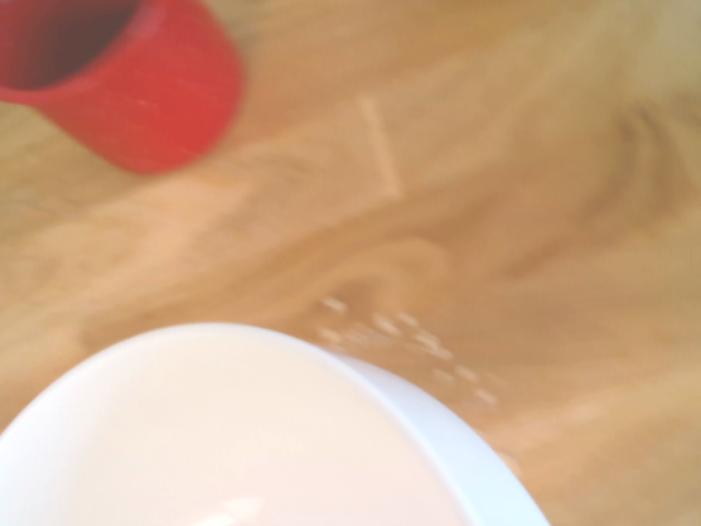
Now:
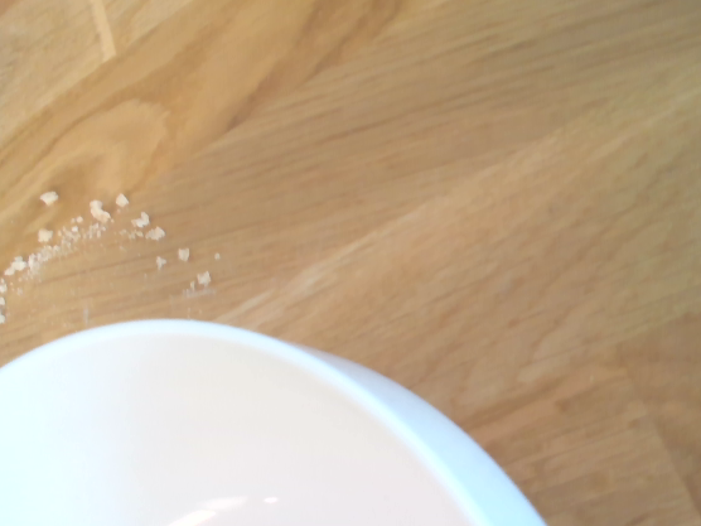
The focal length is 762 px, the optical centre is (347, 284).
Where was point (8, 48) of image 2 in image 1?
[288, 166]
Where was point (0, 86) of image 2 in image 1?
[281, 198]
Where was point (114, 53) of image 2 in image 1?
[400, 195]
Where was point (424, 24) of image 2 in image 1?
[690, 231]
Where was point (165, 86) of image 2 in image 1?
[449, 232]
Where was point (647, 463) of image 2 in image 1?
out of view
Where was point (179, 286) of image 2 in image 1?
[466, 401]
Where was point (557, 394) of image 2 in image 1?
out of view
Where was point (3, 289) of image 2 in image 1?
hidden
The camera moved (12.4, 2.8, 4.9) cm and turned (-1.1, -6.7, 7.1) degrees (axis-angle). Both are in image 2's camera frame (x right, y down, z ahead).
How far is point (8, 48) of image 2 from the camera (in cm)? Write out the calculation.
Same point in image 1: (288, 166)
Lens distortion: small
Without the rotation = (288, 166) rotated by (1.1, 6.7, -7.1) degrees = (362, 154)
Disparity in x = 362 − 8 = 354 px
Pixels from centre = 362 − 347 = 15 px
Depth = (focal length × move right − pixels from centre × move ahead) ÷ disparity = (762 × 12.4 − 15 × 4.9) ÷ 354 = (9448.8 − 73.5) ÷ 354 = 9375.3 ÷ 354 = 26.5 cm
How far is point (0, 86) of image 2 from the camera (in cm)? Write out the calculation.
Same point in image 1: (281, 198)
Lens distortion: small
Without the rotation = (281, 198) rotated by (1.1, 6.7, -7.1) degrees = (359, 187)
Disparity in x = 359 − 0 = 359 px
Pixels from centre = 359 − 347 = 12 px
Depth = (focal length × move right − pixels from centre × move ahead) ÷ disparity = (762 × 12.4 − 12 × 4.9) ÷ 359 = (9448.8 − 58.8) ÷ 359 = 9390 ÷ 359 = 26.2 cm
